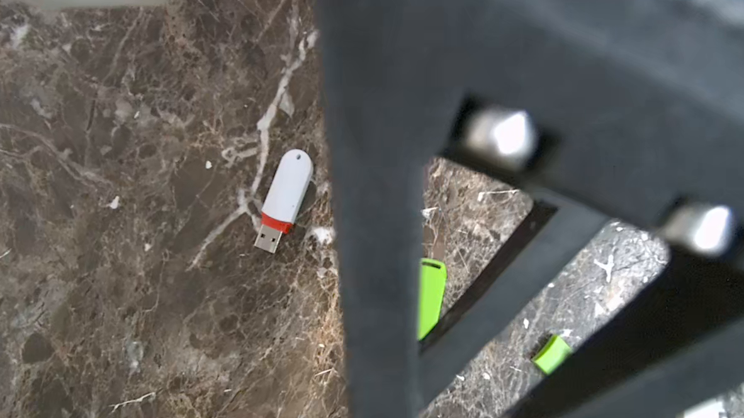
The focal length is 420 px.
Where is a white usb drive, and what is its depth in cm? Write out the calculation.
Position in the image: (287, 188)
Opposite edges: (264, 249), (302, 151)
Size in the image = √((302 − 264)² + (249 − 151)²) = 105 px
Real size ≈ 5.6 cm
Distance from the camera = focal length × real size ÷ size in the image = 420 × 5.6 ÷ 105 = 22.4 cm
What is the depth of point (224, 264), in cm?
23.7
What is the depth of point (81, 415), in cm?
23.0
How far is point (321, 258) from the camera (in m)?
0.24
